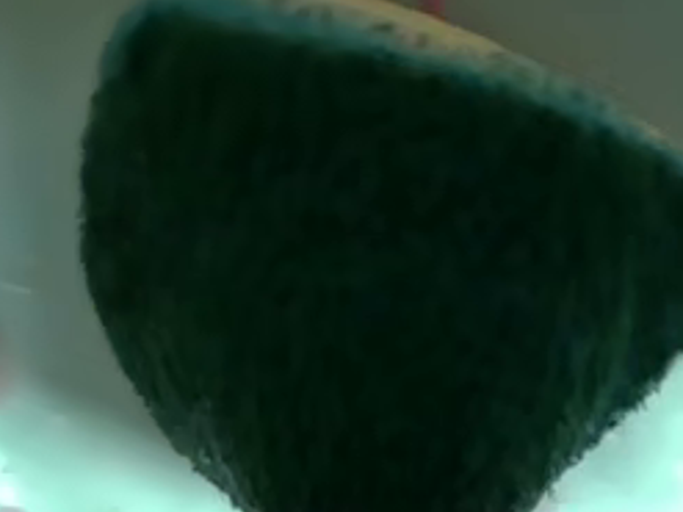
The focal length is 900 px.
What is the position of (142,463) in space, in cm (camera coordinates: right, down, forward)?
(-2.2, 2.3, 9.8)

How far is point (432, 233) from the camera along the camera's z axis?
0.072 m

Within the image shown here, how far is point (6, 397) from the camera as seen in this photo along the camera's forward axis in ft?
0.321

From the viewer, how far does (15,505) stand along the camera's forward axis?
10.0cm

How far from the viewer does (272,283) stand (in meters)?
0.073

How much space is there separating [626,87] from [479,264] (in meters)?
0.032

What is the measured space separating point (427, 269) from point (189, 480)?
0.139ft

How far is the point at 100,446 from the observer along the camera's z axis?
9.8cm

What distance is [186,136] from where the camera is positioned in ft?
0.247

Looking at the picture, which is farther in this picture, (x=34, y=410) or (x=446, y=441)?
(x=34, y=410)

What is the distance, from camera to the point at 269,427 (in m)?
0.073

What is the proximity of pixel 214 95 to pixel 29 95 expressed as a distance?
2.7 centimetres

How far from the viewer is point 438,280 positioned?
7.2 cm

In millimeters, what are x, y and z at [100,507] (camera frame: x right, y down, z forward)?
(-27, 28, 99)

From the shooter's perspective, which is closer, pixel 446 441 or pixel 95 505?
pixel 446 441

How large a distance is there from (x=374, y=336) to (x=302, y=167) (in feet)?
0.048

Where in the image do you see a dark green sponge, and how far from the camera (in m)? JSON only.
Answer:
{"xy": [396, 269], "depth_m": 0.071}
